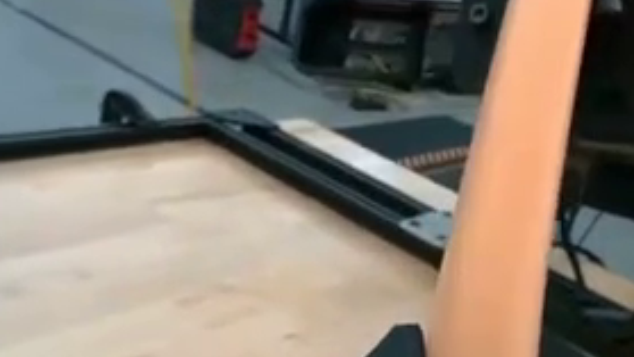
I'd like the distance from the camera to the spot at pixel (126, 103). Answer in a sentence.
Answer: The depth is 81.8 centimetres.
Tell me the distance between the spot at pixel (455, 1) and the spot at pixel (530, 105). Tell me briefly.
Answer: ~11.7 centimetres
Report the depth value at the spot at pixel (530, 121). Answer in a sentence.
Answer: Its depth is about 9.6 centimetres.
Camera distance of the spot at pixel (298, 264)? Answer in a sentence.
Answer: It's 62.1 centimetres away.
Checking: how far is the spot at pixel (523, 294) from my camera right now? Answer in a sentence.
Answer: It's 8.7 centimetres away.
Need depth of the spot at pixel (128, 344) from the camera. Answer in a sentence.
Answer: I'd say 48.0 centimetres.
